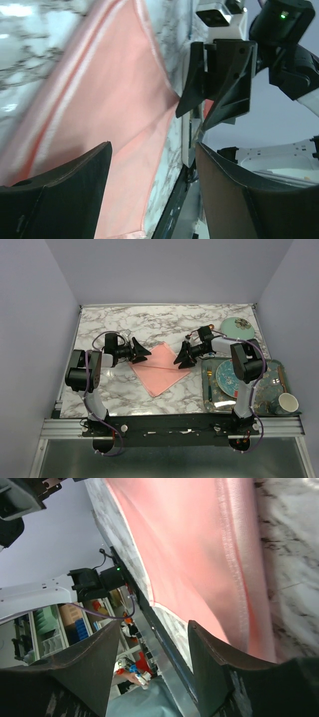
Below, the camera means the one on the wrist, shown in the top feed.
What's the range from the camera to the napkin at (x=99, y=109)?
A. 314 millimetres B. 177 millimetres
B. 177 millimetres
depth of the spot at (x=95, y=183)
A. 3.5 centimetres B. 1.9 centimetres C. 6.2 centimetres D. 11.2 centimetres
D. 11.2 centimetres
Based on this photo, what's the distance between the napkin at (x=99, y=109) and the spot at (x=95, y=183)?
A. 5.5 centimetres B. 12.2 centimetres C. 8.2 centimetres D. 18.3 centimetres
C. 8.2 centimetres
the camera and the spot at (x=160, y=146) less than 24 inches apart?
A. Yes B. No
A. Yes
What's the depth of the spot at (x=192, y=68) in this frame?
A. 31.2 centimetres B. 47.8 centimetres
A. 31.2 centimetres
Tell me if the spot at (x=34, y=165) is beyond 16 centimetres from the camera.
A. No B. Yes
A. No
